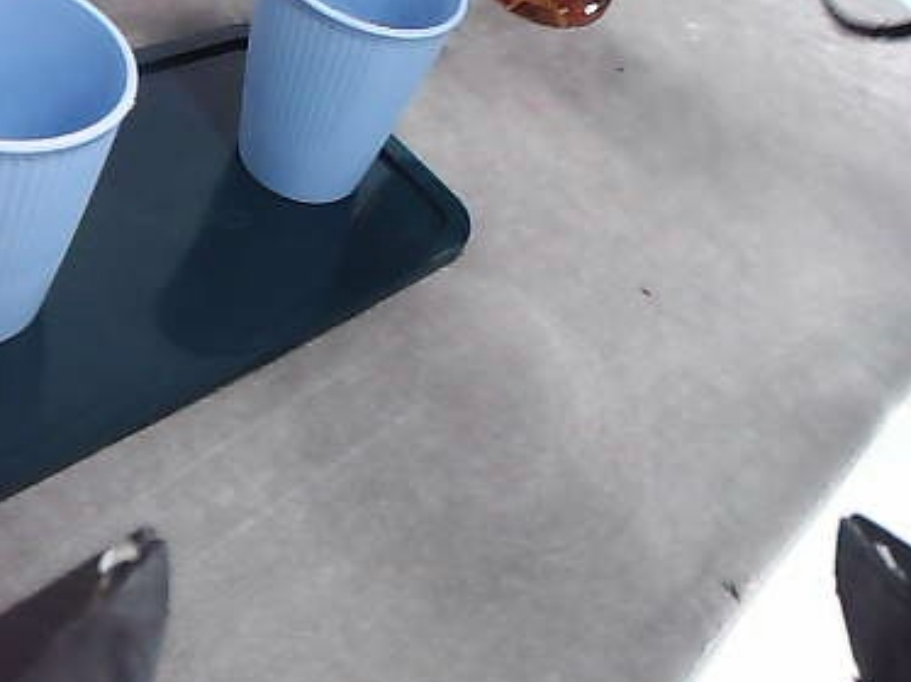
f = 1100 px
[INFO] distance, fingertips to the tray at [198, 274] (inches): 13.2
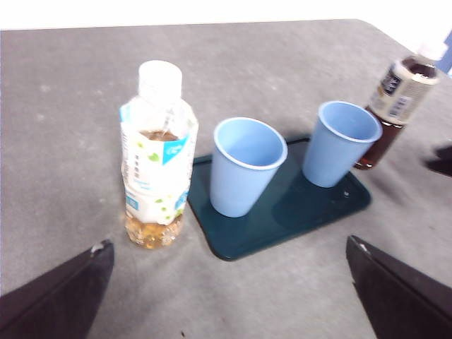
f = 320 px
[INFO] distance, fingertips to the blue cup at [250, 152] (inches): 11.3
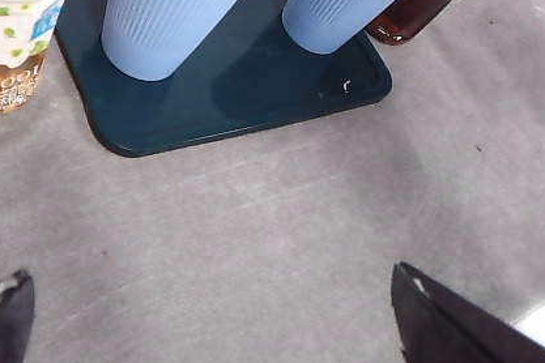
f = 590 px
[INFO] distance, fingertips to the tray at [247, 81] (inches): 12.7
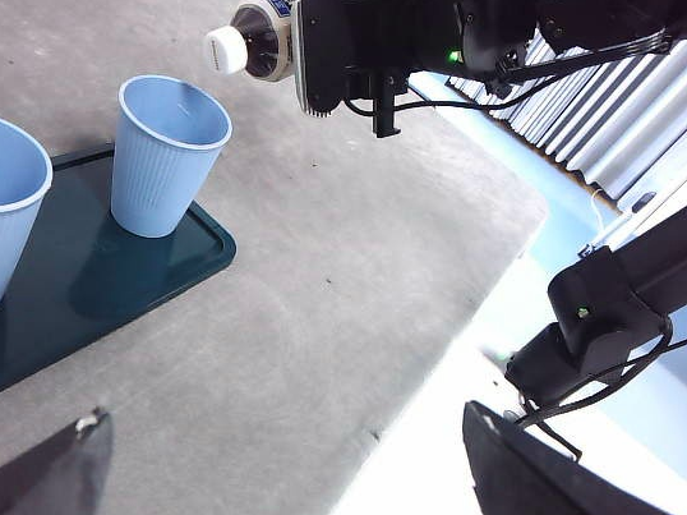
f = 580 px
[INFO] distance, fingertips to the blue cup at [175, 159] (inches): 12.6
